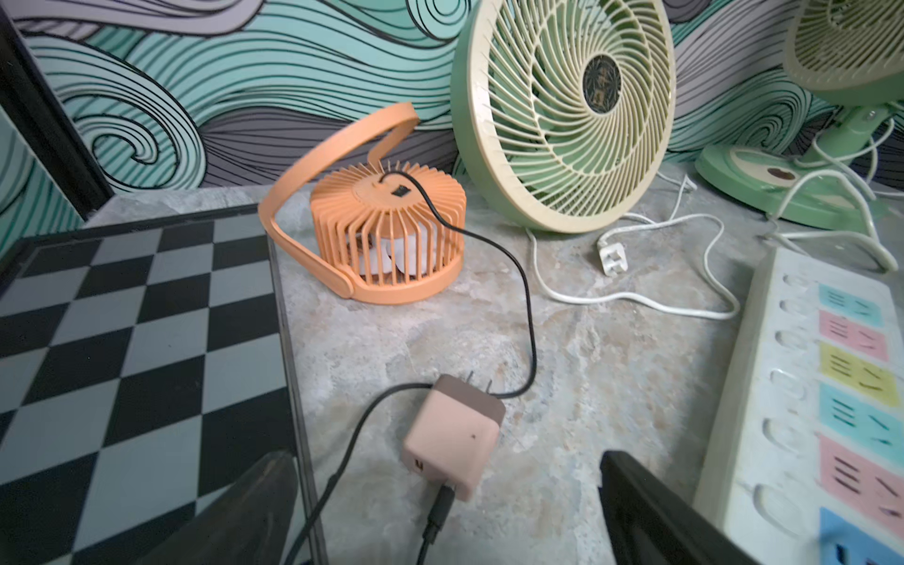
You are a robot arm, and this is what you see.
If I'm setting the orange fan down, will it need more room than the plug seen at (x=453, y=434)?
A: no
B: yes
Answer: B: yes
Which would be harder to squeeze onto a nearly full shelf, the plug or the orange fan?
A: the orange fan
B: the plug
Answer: A: the orange fan
